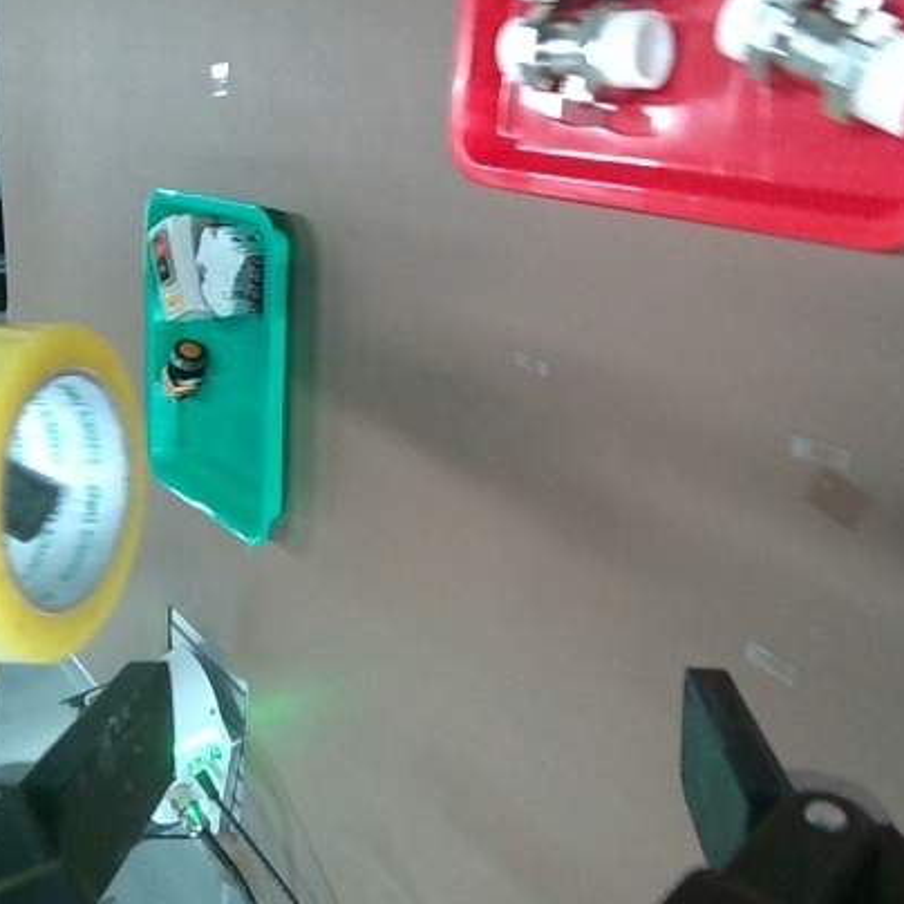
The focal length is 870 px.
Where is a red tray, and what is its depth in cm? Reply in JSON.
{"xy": [719, 148], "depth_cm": 48.0}
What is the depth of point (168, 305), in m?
0.87
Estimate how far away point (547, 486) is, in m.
0.61
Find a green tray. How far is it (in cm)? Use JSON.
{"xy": [215, 444], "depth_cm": 94.1}
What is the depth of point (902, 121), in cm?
38.1
